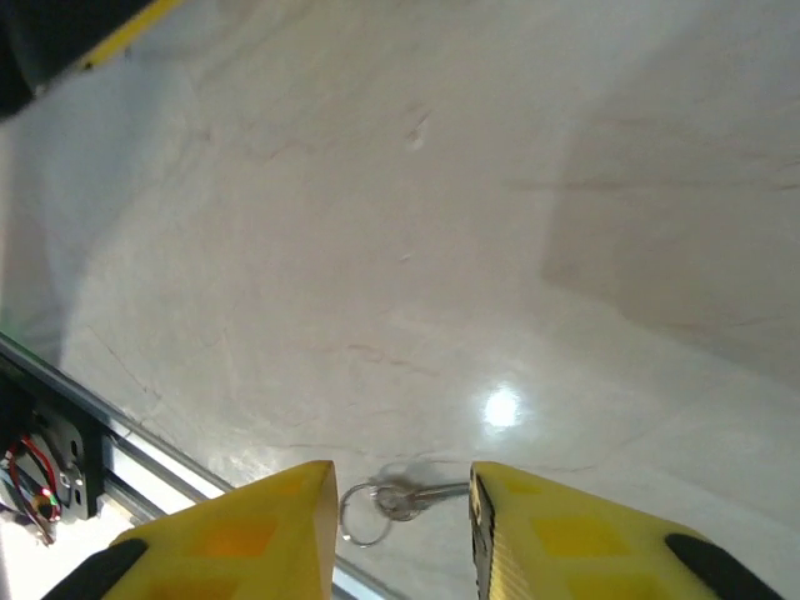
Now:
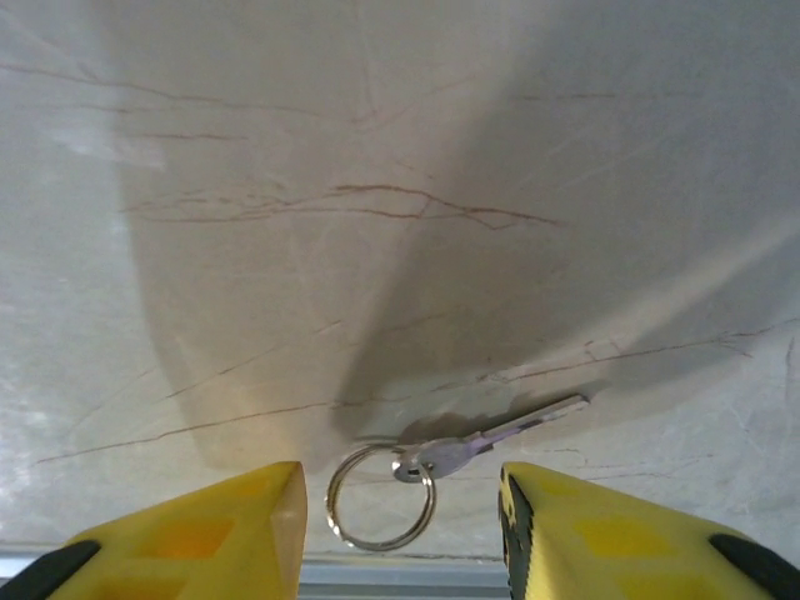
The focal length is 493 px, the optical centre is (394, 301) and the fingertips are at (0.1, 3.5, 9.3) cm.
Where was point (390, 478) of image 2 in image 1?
[374, 507]
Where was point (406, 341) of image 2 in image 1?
[379, 423]
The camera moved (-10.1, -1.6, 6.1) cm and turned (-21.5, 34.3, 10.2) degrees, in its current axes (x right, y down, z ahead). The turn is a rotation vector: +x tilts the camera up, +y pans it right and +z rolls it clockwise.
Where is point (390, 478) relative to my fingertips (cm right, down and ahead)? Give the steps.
Match in image 1: (374, 507)
Lens distortion: small
With the camera's turn undone = (374, 507) rotated by (21.5, -34.3, -10.2) degrees = (73, 357)
Parallax in x = 73 - 390 = -317 px
Pixels from centre = 73 - 394 = -321 px
Depth = (focal length * move right - pixels from centre * move ahead) / parallax = (493 * (-10.1) - (-321) * 6.1) / (-317) = (-4979.3 - (-1958.1)) / (-317) = -3021.2 / (-317) = 9.5 cm
Right of the camera = (x - centre x) * depth / focal length = (390 - 394) * 9.5 / 493 = -0.1 cm
Down from the camera = (y - centre y) * depth / focal length = (478 - 301) * 9.5 / 493 = 3.4 cm
From the fingertips = (right, down, depth) - fingertips = (-0.1, 3.4, 9.5) - (0.1, 3.5, 9.3) = (-0.2, -0.1, 0.2) cm
Between the fingers? yes
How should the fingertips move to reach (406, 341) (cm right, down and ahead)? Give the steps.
Match in image 1: (379, 423)
Lens distortion: small
With the camera's turn undone = (379, 423) rotated by (21.5, -34.3, -10.2) degrees = (49, 268)
Parallax in x = 49 - 406 = -357 px
Pixels from centre = 49 - 394 = -345 px
Depth = (focal length * move right - pixels from centre * move ahead) / parallax = (493 * (-10.1) - (-345) * 6.1) / (-357) = (-4979.3 - (-2104.5)) / (-357) = -2874.8 / (-357) = 8.1 cm
Right of the camera = (x - centre x) * depth / focal length = (406 - 394) * 8.1 / 493 = 0.2 cm
Down from the camera = (y - centre y) * depth / focal length = (341 - 301) * 8.1 / 493 = 0.7 cm
From the fingertips = (right, down, depth) - fingertips = (0.2, 0.7, 8.1) - (0.1, 3.5, 9.3) = (0.1, -2.8, -1.2) cm
Between the fingers? no
